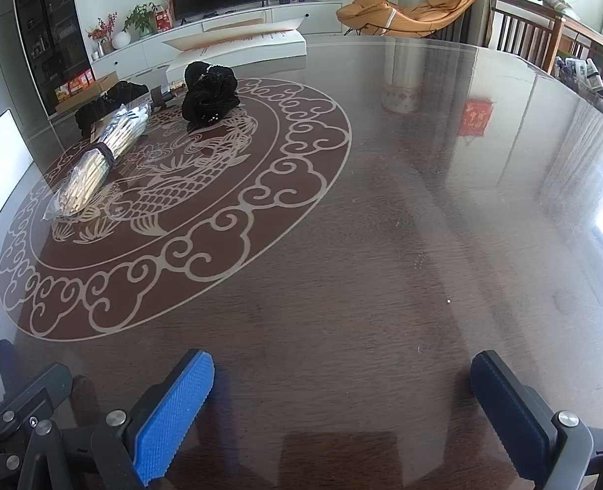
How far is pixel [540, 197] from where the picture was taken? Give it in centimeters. 16.4 cm.
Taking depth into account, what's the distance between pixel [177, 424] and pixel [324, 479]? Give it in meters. 0.055 m.
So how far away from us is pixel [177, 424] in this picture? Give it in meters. 0.080 m.
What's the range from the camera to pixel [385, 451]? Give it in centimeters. 8.9 cm.
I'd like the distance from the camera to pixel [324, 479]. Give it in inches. 3.3 in.
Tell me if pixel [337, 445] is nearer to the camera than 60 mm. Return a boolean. False
